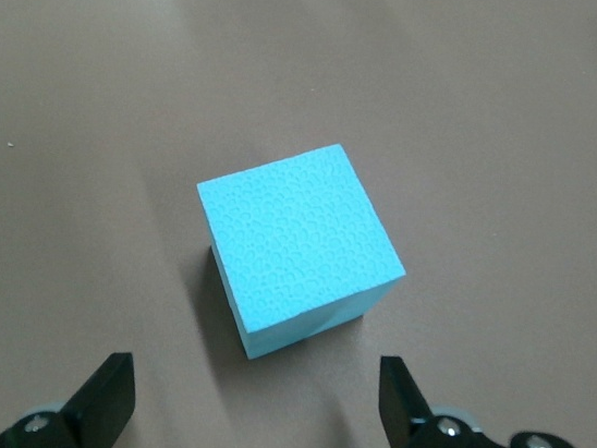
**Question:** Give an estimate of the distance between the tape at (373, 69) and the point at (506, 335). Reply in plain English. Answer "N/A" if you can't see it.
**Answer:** N/A

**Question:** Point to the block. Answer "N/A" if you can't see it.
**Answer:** (303, 249)

